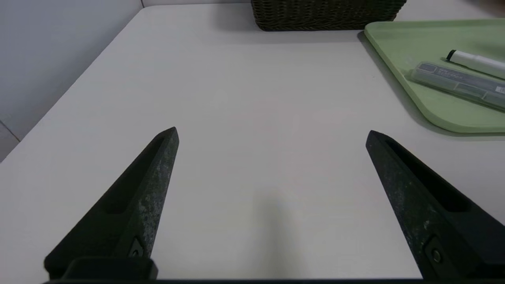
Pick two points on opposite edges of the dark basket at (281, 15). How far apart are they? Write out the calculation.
Physical size ≈ 23.4 cm
Opposite edges: (254, 15), (395, 15)
Size in the image = 395 − 254 = 141 px
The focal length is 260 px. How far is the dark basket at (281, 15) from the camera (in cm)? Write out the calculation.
Depth = focal length × physical size / size in the image = 260 × 23.4 / 141 = 43.1 cm
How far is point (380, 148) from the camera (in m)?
0.109
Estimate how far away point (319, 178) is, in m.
0.217
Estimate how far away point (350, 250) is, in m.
0.174
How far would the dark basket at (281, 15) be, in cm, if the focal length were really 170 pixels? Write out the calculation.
Depth = focal length × physical size / size in the image = 170 × 23.4 / 141 = 28.2 cm
